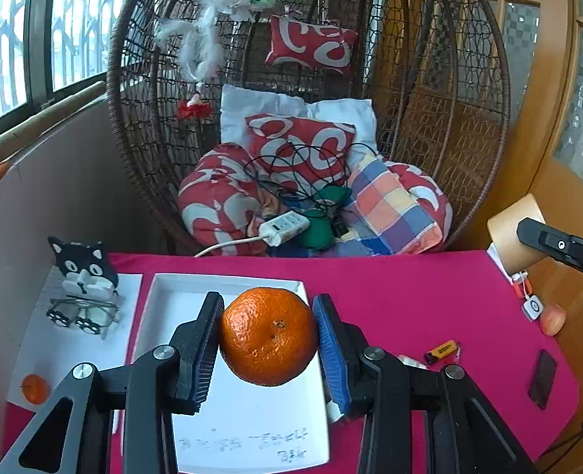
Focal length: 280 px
[request] How far into the scene is the spot at pixel column 255, row 420, counting from the camera in inches? A rough figure will do. Answer in JSON.
[reply] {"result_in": 12}
[request] Is the spot at pixel column 262, row 142 further back in the scene than the spot at pixel column 293, row 269? Answer in JSON.
[reply] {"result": true}
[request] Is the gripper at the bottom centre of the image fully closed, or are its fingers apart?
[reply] The gripper is partly open, with its fingers apart on either side of an object.
[request] How far is the spot at pixel column 319, row 61 from where the picture was taken in inches? A rough figure will do. Answer in JSON.
[reply] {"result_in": 33}
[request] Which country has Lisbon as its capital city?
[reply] Lisbon is the capital city of Portugal.
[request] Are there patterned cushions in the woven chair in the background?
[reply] Yes, there are patterned cushions in the woven chair.
[request] Which one is more in the foreground, the spot at pixel column 449, row 56 or the tabletop near column 406, row 282? Answer in JSON.
[reply] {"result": "tabletop near column 406, row 282"}
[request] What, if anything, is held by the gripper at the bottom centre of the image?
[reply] A round orange fruit
